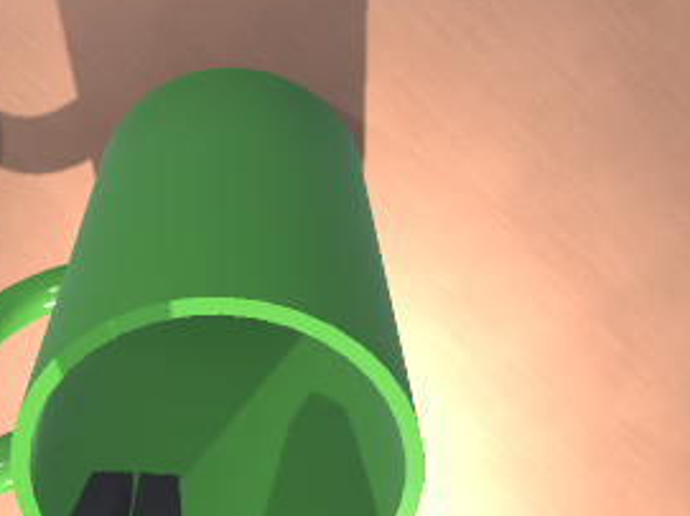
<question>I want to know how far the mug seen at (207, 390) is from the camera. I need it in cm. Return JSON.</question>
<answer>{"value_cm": 24.0}</answer>
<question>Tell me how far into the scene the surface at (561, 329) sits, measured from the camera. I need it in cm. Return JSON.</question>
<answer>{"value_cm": 28.8}</answer>
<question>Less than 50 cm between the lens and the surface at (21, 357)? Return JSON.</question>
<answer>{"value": true}</answer>
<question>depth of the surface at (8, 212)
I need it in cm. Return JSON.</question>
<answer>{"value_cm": 25.9}</answer>
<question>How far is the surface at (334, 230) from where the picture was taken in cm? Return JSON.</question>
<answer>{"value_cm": 19.1}</answer>
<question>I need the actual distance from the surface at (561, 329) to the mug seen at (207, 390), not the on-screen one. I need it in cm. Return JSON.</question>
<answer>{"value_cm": 10.0}</answer>
